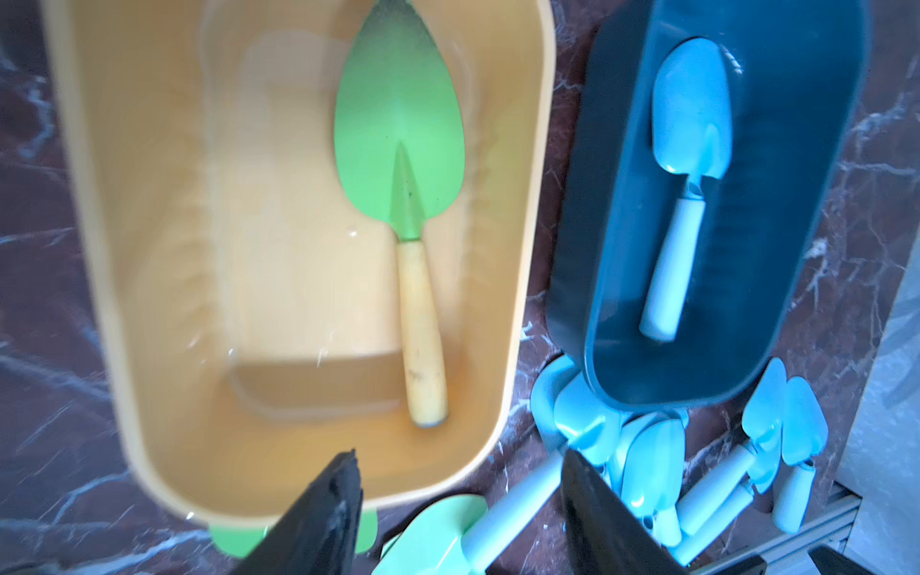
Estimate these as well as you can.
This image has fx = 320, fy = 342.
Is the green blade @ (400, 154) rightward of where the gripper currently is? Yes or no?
No.

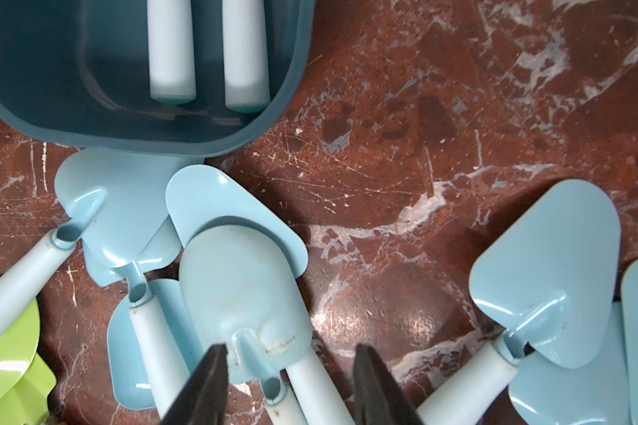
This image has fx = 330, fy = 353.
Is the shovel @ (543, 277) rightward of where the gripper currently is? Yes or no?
Yes.

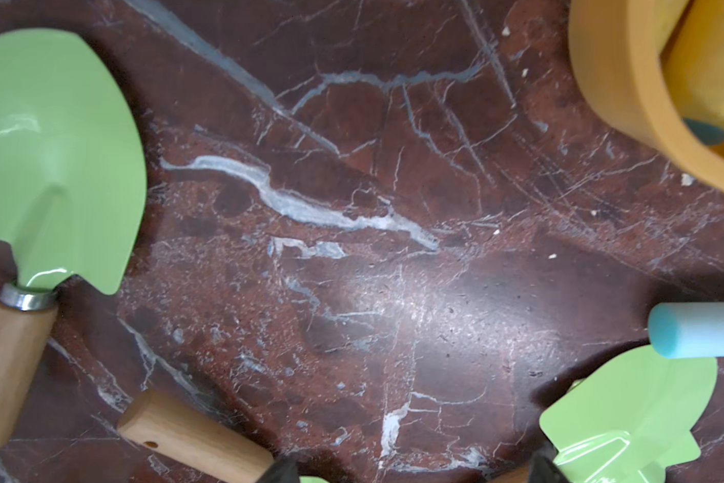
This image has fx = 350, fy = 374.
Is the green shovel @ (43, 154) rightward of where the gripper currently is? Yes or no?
No.

